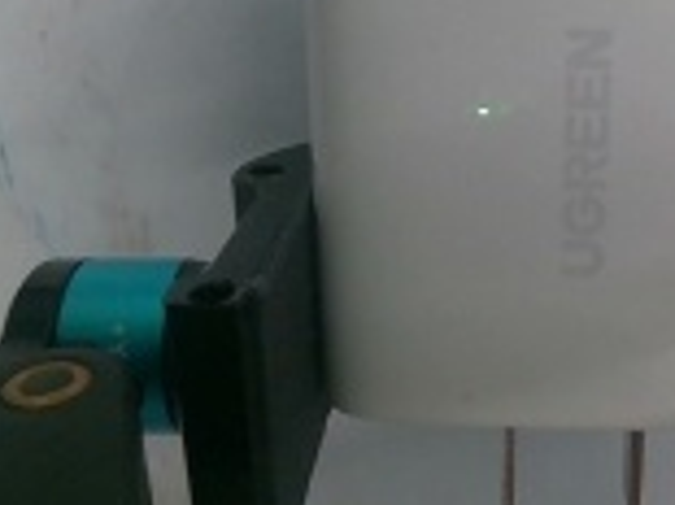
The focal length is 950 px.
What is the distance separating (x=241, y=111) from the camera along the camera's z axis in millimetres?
116

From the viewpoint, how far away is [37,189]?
0.124 meters

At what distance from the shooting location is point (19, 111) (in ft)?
0.398

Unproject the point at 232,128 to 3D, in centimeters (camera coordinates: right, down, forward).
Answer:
(-1.2, -1.5, 11.7)

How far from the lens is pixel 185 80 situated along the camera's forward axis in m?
0.116

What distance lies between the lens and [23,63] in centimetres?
11.9

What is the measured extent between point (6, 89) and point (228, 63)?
2.8cm

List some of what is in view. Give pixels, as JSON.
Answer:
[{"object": "white charger block", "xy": [585, 119]}]

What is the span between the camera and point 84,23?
116 mm

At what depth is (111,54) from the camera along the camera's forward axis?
11.7cm

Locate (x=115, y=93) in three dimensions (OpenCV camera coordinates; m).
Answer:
(-0.026, -0.019, 0.118)

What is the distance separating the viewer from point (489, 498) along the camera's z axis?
0.419ft
